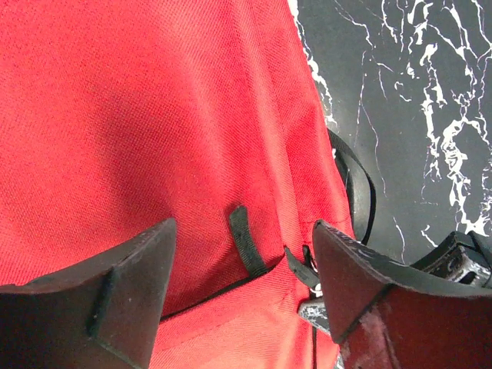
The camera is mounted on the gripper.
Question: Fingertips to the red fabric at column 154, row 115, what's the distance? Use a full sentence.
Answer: The gap between the jaw tips and the red fabric at column 154, row 115 is about 0.070 m.

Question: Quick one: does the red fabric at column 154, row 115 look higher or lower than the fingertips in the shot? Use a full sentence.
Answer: The red fabric at column 154, row 115 is higher in the shot.

